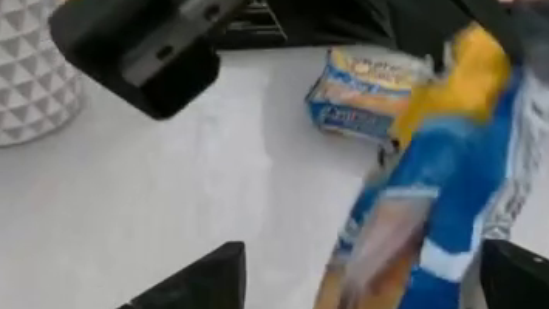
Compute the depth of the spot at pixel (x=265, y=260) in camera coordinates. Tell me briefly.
The camera is separated from the spot at pixel (x=265, y=260) by 12.7 in.
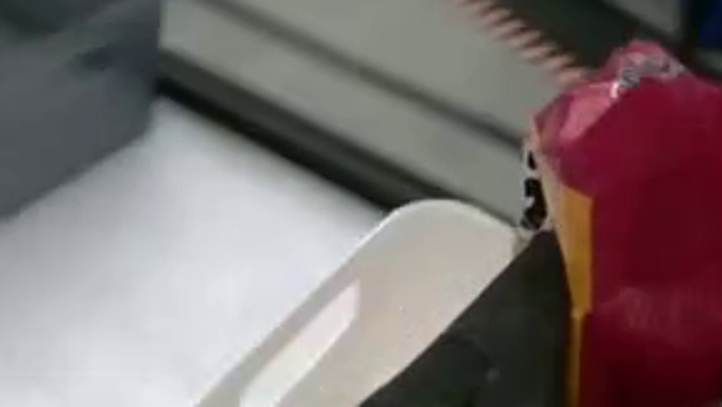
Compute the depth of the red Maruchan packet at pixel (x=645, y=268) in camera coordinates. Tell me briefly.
The camera is separated from the red Maruchan packet at pixel (x=645, y=268) by 2.8 in.
